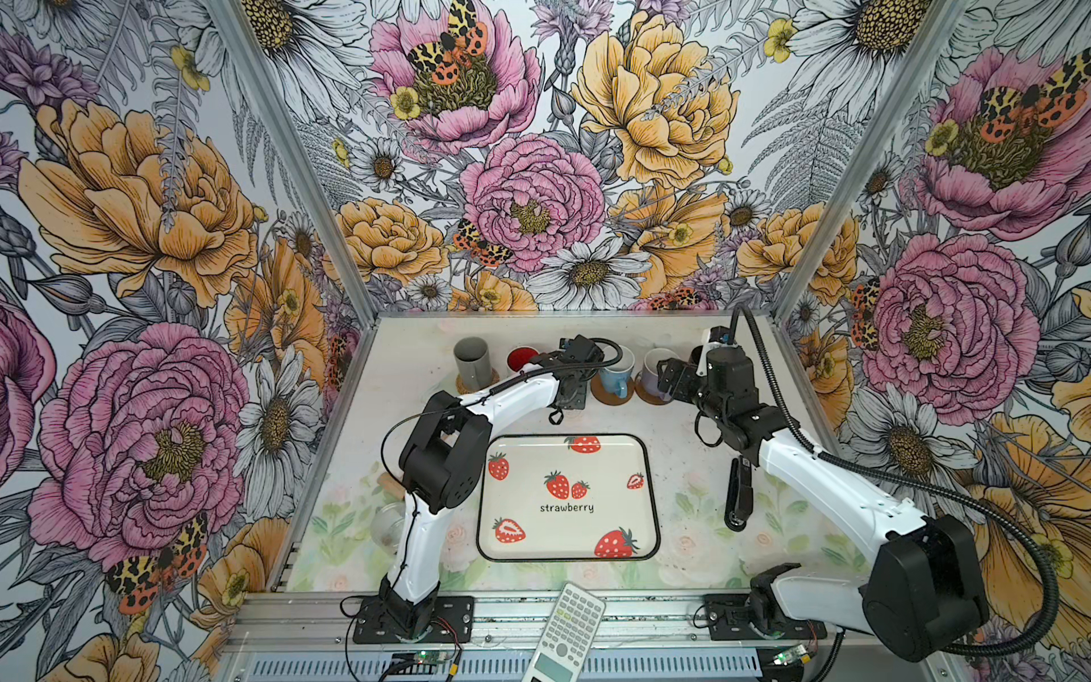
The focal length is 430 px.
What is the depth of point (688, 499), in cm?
89.5
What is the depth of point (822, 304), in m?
1.107
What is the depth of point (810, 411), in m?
1.052
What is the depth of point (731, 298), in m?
1.265
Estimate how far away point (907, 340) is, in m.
0.834
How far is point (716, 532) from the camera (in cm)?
85.3
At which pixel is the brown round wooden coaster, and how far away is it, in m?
(640, 391), 1.077 m
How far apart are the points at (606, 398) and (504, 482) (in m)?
0.312
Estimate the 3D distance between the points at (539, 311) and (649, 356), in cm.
40.4
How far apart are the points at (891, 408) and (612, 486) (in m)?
0.589
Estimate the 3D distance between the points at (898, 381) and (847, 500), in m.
0.529
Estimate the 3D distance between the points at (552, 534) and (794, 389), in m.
0.707
